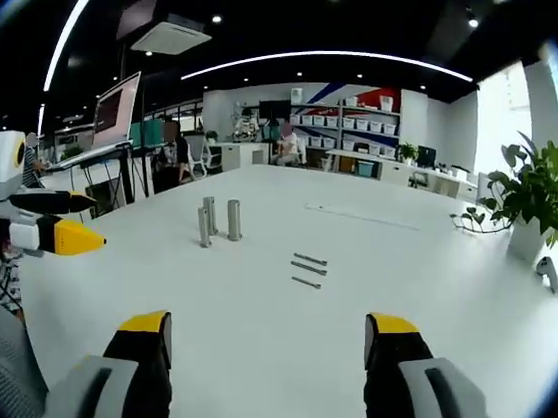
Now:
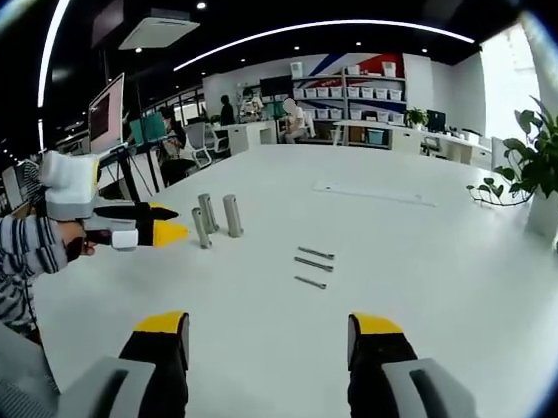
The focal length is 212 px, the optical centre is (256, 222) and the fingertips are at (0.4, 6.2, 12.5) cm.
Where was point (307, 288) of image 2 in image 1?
[302, 288]
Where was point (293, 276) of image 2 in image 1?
[290, 277]
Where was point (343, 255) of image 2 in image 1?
[335, 264]
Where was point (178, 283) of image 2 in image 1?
[177, 276]
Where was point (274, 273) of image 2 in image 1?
[272, 273]
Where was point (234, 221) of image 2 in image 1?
[235, 225]
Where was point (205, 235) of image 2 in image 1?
[207, 235]
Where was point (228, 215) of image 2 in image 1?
[230, 219]
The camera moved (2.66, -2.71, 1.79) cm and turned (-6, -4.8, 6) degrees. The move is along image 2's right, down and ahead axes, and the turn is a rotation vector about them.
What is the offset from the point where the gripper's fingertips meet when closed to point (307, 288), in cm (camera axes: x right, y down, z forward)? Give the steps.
Same point in image 1: (302, 288)
Lens distortion: small
Corrected for the turn = (302, 288) rotated by (6, 4.8, -6) degrees = (325, 260)
Shift in y = 260 - 288 = -28 px
Pixels from centre = 260 - 222 = 38 px
Depth = (focal length * move down - pixels from centre * move ahead) / shift = (212 * (-2.71) - 38 * 1.79) / (-28) = (-574.52 - 68.02) / (-28) = -642.54 / (-28) = 22.9 cm
Right of the camera ~ 5.8 cm
Down from the camera ~ 7.6 cm
From the fingertips = (right, down, depth) - fingertips = (5.8, 7.6, 22.9) - (0.4, 6.2, 12.5) = (5.4, 1.4, 10.4) cm
Would closing now pinch that exact spot? no
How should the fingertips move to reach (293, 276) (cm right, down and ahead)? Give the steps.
Same point in image 1: (290, 277)
Lens distortion: small
Corrected for the turn = (290, 277) rotated by (6, 4.8, -6) degrees = (312, 250)
Shift in y = 250 - 276 = -26 px
Pixels from centre = 250 - 222 = 28 px
Depth = (focal length * move down - pixels from centre * move ahead) / shift = (212 * (-2.71) - 28 * 1.79) / (-26) = (-574.52 - 50.12) / (-26) = -624.64 / (-26) = 24.0 cm
Right of the camera ~ 4.3 cm
Down from the camera ~ 6.4 cm
From the fingertips = (right, down, depth) - fingertips = (4.3, 6.4, 24.0) - (0.4, 6.2, 12.5) = (3.9, 0.2, 11.5) cm
Would closing now pinch that exact spot? no
